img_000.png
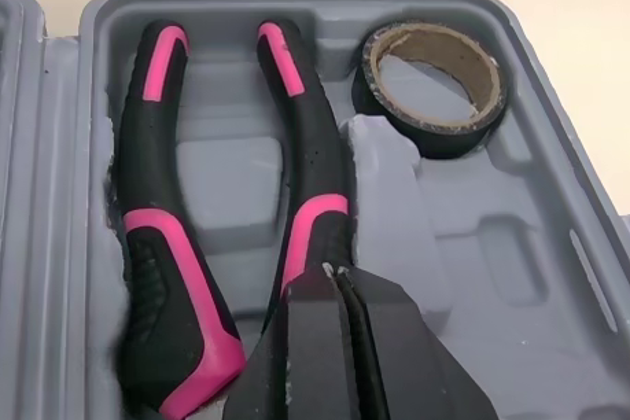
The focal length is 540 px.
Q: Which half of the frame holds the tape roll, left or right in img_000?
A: right
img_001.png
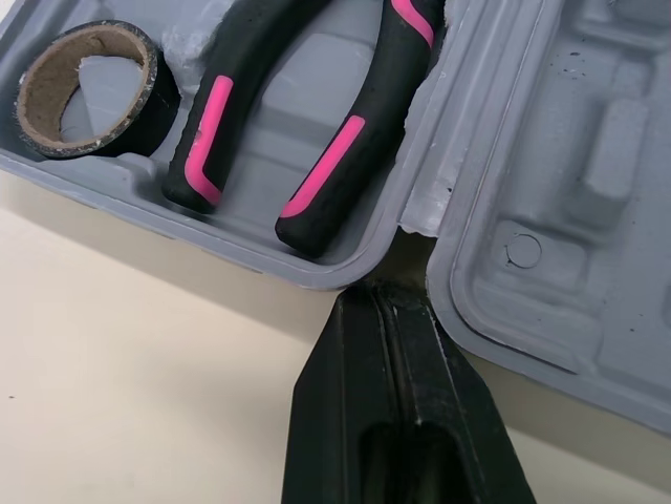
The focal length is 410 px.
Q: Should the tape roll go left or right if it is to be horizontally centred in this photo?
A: right
